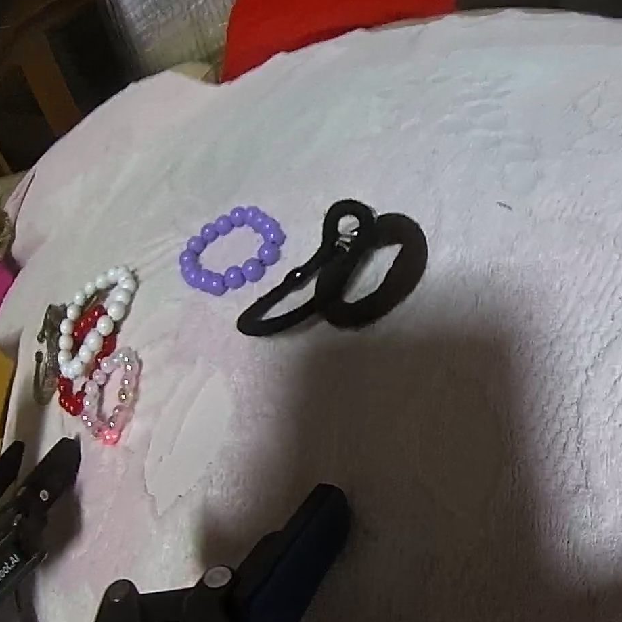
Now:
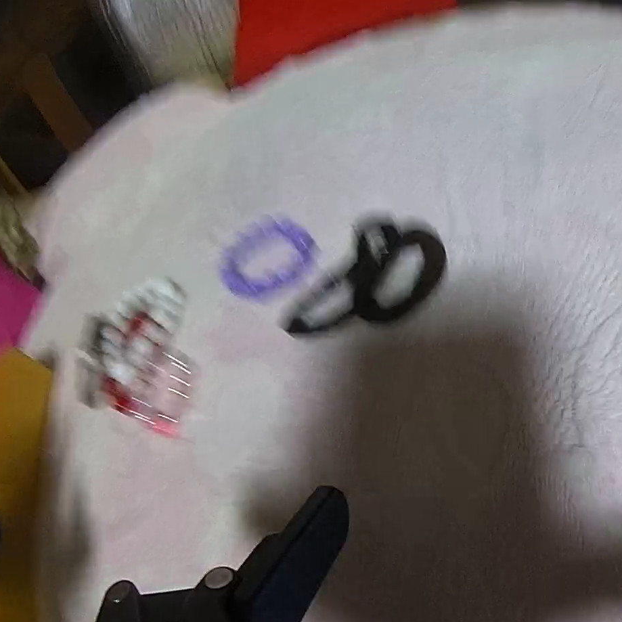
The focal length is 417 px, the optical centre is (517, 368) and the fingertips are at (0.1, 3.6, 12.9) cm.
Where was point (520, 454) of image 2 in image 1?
[516, 492]
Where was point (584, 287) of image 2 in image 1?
[589, 302]
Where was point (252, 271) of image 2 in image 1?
[214, 264]
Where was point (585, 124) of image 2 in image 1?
[588, 129]
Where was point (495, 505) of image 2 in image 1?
[481, 550]
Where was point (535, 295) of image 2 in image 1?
[533, 305]
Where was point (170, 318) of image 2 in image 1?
[124, 312]
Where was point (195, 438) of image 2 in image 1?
[139, 448]
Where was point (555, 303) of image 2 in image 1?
[556, 317]
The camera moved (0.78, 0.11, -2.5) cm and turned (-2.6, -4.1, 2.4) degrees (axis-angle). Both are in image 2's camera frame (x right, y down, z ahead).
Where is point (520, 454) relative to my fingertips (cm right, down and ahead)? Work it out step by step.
Match in image 1: (516, 492)
Lens distortion: small
Without the rotation = (516, 492) rotated by (2.6, 4.1, -2.4) degrees = (550, 471)
Disparity in x = 550 − 520 = 30 px
Pixels from centre = 550 − 517 = 33 px
Depth = (focal length × move right − pixels from centre × move ahead) / disparity = (417 × 0.78 − 33 × (-2.5)) / 30 = (325.26 − (-82.5)) / 30 = 407.76 / 30 = 13.6 cm
Right of the camera = (x − centre x) × depth / focal length = (520 − 517) × 13.6 / 417 = 0.1 cm
Down from the camera = (y − centre y) × depth / focal length = (454 − 368) × 13.6 / 417 = 2.8 cm
From the fingertips = (right, down, depth) − fingertips = (0.1, 2.8, 13.6) − (0.1, 3.6, 12.9) = (0.0, -0.8, 0.7) cm
Would closing now pinch that exact spot? maybe
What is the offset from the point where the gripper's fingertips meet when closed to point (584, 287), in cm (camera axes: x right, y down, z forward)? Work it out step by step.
Match in image 1: (589, 302)
Lens distortion: small
Without the rotation = (589, 302) rotated by (2.6, 4.1, -2.4) degrees = (618, 278)
Disparity in x = 618 − 584 = 34 px
Pixels from centre = 618 − 517 = 101 px
Depth = (focal length × move right − pixels from centre × move ahead) / disparity = (417 × 0.78 − 101 × (-2.5)) / 34 = (325.26 − (-252.5)) / 34 = 577.76 / 34 = 17.0 cm
Right of the camera = (x − centre x) × depth / focal length = (584 − 517) × 17.0 / 417 = 2.7 cm
Down from the camera = (y − centre y) × depth / focal length = (287 − 368) × 17.0 / 417 = -3.3 cm
From the fingertips = (right, down, depth) − fingertips = (2.7, -3.3, 17.0) − (0.1, 3.6, 12.9) = (2.6, -6.9, 4.1) cm
Would closing now pinch that exact spot? no
